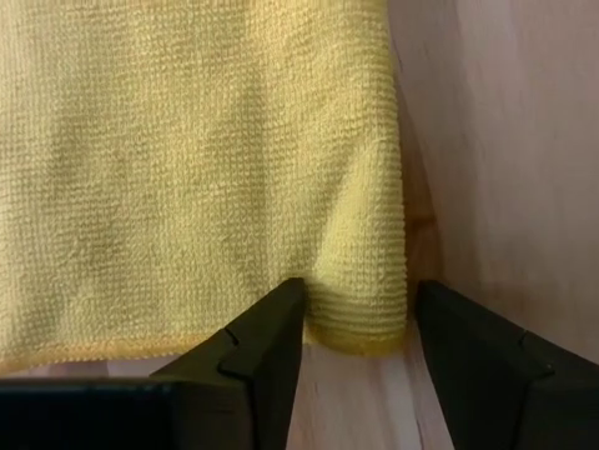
### is it lined up with the yellow towel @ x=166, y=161 within 40 millimetres or not
No.

### With 30 millimetres more along my pointing direction, would I still be short of the yellow towel?
No.

